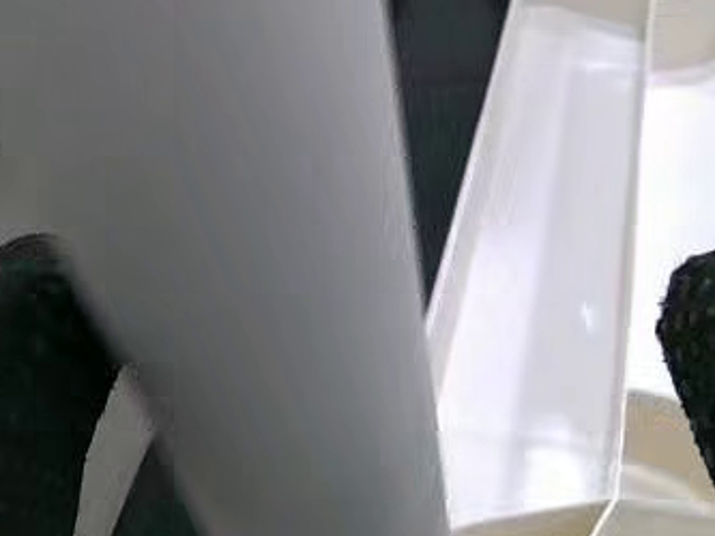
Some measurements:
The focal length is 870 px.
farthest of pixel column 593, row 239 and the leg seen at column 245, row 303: Pixel column 593, row 239.
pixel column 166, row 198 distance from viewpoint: 7.3 cm.
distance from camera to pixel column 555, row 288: 27.2 cm.
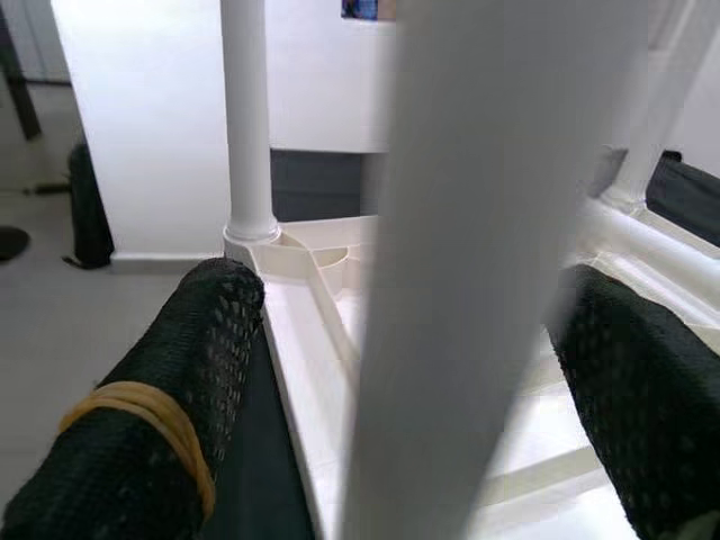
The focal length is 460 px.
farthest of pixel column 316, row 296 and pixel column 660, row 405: Pixel column 316, row 296.
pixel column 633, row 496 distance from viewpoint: 6.8 cm.
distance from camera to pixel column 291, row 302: 35.6 cm.
